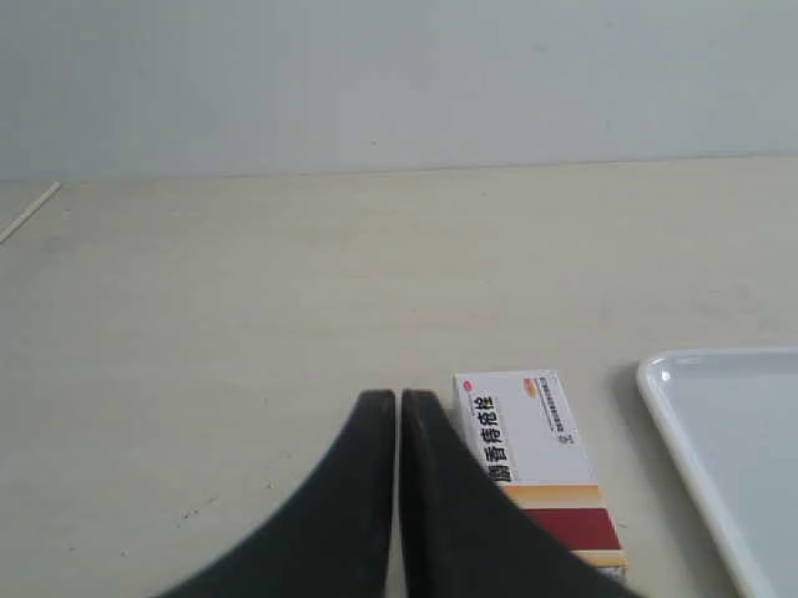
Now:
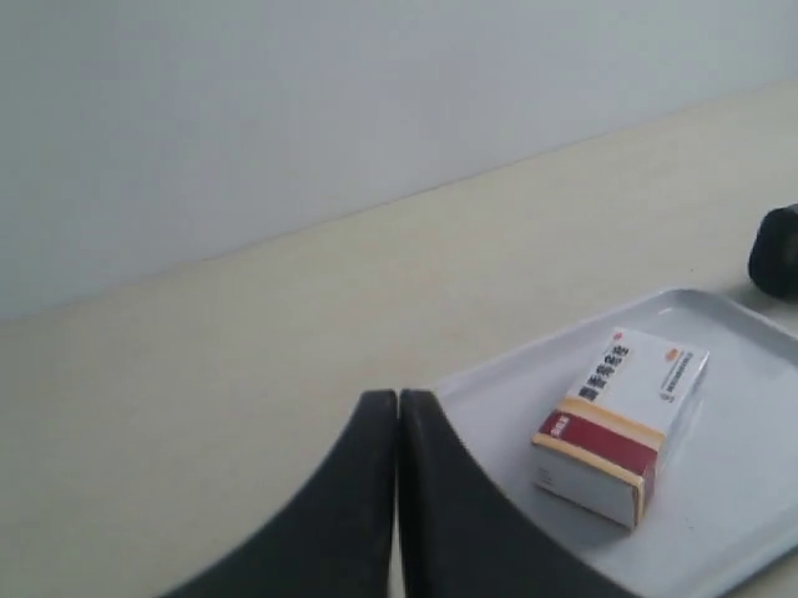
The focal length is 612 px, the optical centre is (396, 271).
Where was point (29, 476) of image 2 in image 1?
[276, 295]
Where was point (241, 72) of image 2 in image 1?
out of view
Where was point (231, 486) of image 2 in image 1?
[445, 364]
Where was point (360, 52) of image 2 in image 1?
out of view
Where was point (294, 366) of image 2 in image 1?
[522, 279]
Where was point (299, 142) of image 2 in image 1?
[588, 58]
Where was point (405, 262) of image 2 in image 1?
[661, 213]
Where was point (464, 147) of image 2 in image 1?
[767, 107]
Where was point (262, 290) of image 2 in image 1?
[502, 199]
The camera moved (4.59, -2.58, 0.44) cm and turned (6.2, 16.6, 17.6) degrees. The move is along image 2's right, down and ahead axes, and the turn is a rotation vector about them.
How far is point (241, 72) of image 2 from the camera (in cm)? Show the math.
Same point in image 1: out of view, so can't triangulate
Depth by eye ≈ 56.8 cm
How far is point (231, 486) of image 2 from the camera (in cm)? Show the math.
Same point in image 1: (445, 364)
Lens distortion: small
Corrected for the turn = (445, 364) rotated by (-6.2, -16.6, -17.6) degrees = (305, 442)
Shift in x = 305 - 231 = 74 px
Pixels from centre = 305 - 396 = -91 px
Depth = (focal length · move right - pixels from centre · move ahead) / shift = (612 · 4.59 - (-91) · 0.44) / 74 = (2809.08 - (-40.04)) / 74 = 2849.12 / 74 = 38.5 cm
